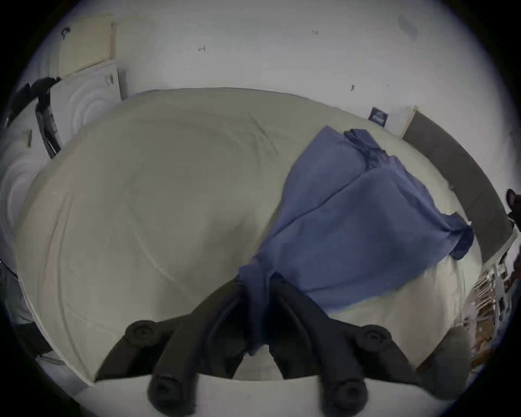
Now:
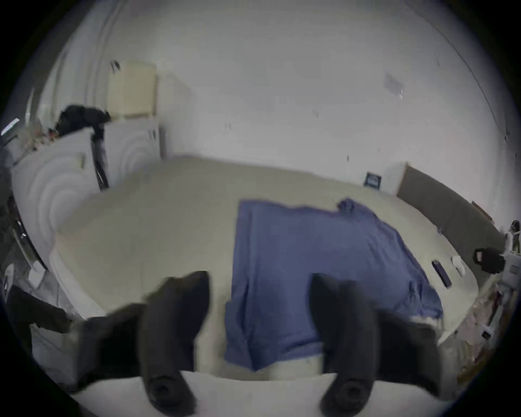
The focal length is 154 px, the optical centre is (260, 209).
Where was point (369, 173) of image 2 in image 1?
[375, 109]
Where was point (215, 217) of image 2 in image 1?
[174, 141]
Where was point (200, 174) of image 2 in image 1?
[164, 103]
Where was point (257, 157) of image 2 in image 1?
[239, 81]
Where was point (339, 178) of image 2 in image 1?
[341, 109]
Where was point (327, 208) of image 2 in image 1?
[342, 133]
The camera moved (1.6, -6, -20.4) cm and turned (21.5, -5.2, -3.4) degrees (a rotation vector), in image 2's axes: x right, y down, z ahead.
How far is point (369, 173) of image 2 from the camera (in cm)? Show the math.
In image 1: (375, 109)
Lens distortion: too large to triangulate
Estimated depth ≈ 111.6 cm
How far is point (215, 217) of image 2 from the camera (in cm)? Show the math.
In image 1: (174, 141)
Lens distortion: too large to triangulate
Estimated depth ≈ 48.5 cm
